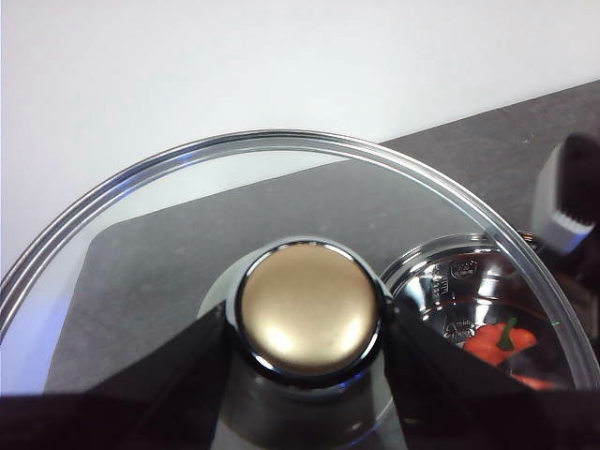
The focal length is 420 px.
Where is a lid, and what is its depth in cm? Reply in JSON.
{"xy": [153, 247], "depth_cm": 77.6}
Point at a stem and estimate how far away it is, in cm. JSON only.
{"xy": [504, 344], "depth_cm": 39.3}
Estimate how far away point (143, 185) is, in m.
0.188
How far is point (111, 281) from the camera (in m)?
0.729
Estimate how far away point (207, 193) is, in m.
0.858
